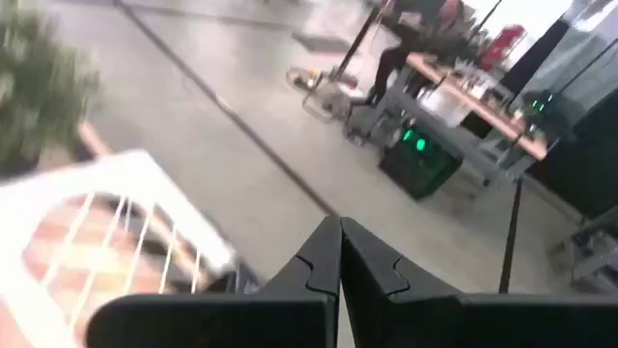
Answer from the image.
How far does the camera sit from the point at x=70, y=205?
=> The estimated depth of the point at x=70, y=205 from the camera is 0.26 m.
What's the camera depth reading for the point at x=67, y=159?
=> In this image, the depth of the point at x=67, y=159 is roughly 0.33 m.
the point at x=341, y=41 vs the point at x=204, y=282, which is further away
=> Depth comparison of the point at x=341, y=41 and the point at x=204, y=282: the farther is the point at x=341, y=41.
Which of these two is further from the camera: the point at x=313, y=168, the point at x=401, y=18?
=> Between the point at x=313, y=168 and the point at x=401, y=18, the object deeper in the scene is the point at x=401, y=18.
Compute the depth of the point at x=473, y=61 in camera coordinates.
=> The point at x=473, y=61 has a depth from the camera of 2.91 m.
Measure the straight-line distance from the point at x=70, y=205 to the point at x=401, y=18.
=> Straight-line distance, the point at x=70, y=205 to the point at x=401, y=18: 3.08 m.
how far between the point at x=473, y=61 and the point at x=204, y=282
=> The point at x=204, y=282 lies at a distance from the point at x=473, y=61 of about 3.31 m.
